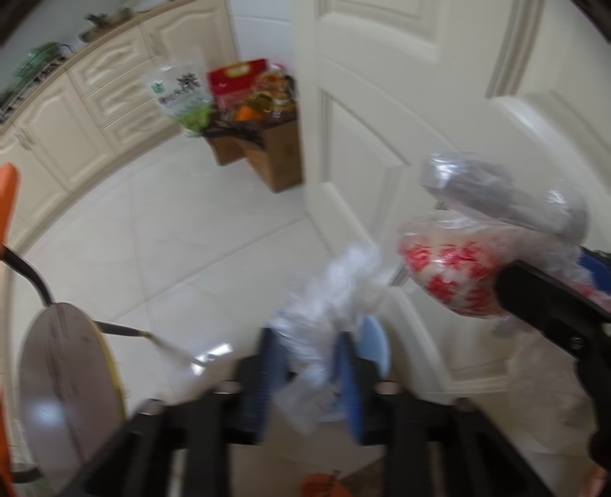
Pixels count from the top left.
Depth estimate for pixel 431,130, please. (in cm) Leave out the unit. 26.8
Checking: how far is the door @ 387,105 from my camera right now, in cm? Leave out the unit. 31.9
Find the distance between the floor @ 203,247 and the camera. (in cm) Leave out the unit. 94.1
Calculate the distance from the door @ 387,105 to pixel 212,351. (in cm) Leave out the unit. 78.1
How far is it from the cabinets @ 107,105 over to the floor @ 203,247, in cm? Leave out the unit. 95.7
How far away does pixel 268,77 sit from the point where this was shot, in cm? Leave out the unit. 79.1
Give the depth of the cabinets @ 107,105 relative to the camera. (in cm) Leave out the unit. 92.0
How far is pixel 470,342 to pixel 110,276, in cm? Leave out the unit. 121.3
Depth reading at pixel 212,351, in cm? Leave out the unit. 75.4
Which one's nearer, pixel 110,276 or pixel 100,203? pixel 110,276
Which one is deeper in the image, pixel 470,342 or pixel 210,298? pixel 210,298
